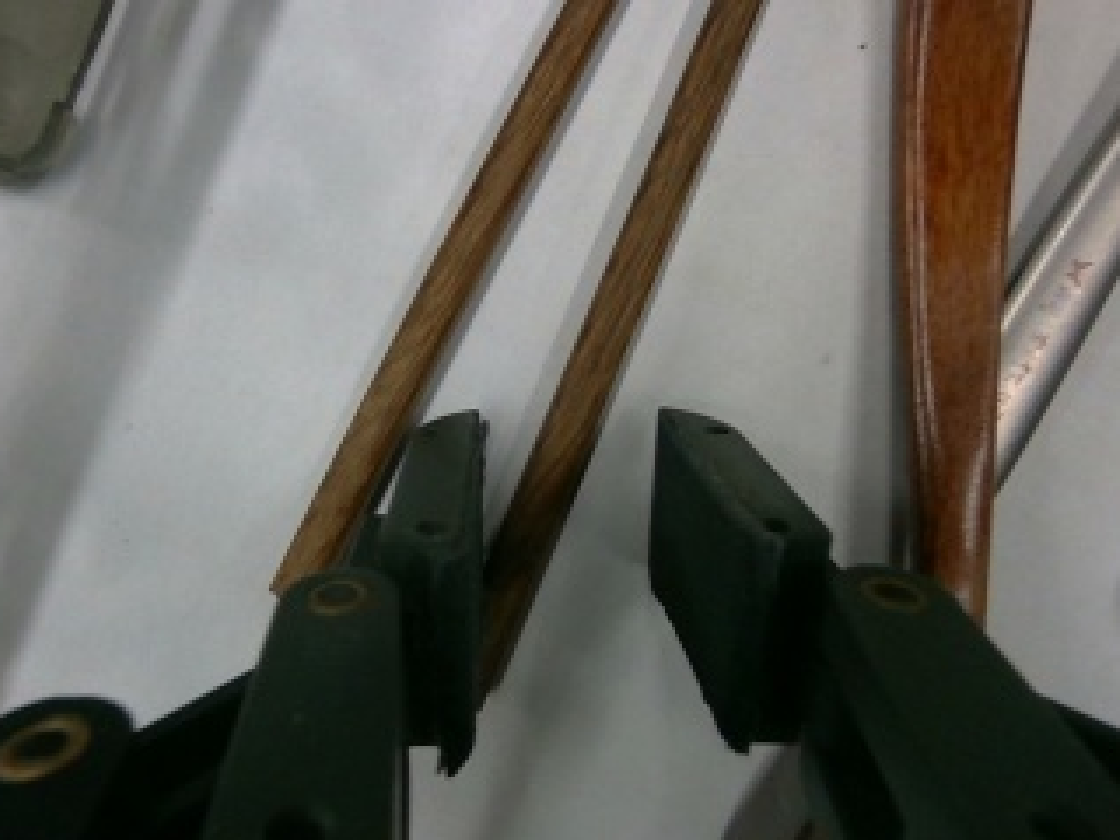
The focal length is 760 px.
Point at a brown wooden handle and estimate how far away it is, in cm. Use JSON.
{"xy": [964, 43], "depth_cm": 10.0}
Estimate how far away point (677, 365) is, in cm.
10.9
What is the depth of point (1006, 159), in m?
0.100
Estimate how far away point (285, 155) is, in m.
0.112
